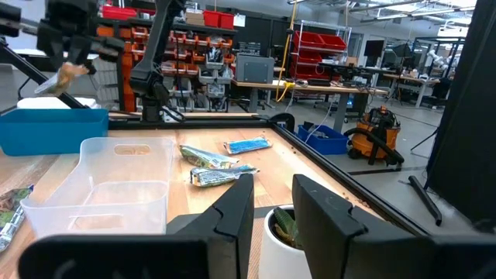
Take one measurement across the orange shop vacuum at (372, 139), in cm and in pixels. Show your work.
True span ≈ 53.0 cm
Edges: (370, 110), (375, 159)
Span in the image = √((375 − 370)² + (159 − 110)²) = 49 px
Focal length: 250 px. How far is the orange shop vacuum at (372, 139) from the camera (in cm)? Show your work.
Distance = focal length × true span / span in the image = 250 × 53.0 / 49 = 270.4 cm
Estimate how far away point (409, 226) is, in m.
0.373
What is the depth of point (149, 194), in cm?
41.0
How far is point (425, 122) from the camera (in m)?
4.578
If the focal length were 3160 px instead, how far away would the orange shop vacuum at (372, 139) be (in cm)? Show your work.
Distance = focal length × true span / span in the image = 3160 × 53.0 / 49 = 3418.0 cm
